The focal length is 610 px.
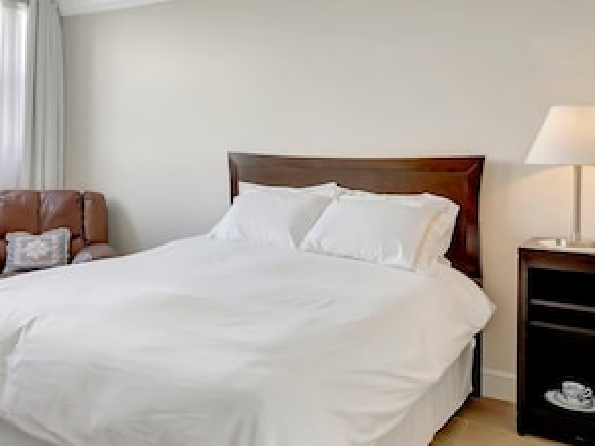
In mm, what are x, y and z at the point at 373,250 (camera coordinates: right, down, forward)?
(360, 125, 3085)

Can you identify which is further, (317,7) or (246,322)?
(317,7)

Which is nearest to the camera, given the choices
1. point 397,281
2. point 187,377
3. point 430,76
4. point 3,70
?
point 187,377

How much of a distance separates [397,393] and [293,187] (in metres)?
1.94

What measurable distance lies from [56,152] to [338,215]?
2.72 m

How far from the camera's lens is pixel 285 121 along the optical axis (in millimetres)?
4007

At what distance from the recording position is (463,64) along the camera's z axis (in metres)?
3.44

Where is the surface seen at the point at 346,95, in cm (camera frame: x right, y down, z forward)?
(30, -80, 378)

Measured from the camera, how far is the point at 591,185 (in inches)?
127

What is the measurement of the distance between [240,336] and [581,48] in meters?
2.36

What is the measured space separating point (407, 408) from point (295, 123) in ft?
7.17

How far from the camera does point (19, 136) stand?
454 cm

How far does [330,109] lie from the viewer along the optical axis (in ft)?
12.6

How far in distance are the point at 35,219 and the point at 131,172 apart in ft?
2.61

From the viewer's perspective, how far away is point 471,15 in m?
3.40

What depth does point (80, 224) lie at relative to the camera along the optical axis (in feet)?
14.5

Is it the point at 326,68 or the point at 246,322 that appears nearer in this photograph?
the point at 246,322

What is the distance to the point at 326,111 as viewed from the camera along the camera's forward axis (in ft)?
12.7

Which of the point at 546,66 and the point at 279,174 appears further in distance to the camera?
the point at 279,174

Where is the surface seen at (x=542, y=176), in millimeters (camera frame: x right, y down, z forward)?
(1263, -254, 3308)

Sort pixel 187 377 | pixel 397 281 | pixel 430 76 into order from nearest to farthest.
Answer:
pixel 187 377 → pixel 397 281 → pixel 430 76

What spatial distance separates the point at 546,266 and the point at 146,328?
1890mm

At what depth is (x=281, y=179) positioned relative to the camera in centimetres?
396
